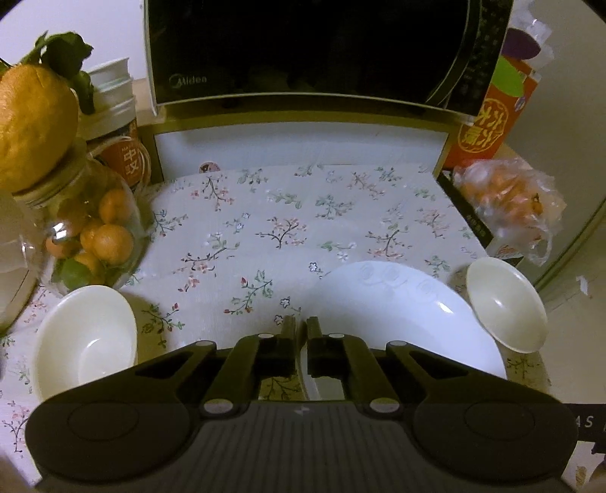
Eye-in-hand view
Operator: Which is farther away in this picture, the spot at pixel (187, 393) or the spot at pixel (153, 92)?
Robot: The spot at pixel (153, 92)
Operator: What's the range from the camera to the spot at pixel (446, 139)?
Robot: 43.2cm
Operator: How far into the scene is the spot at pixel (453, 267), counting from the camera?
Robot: 30.5cm
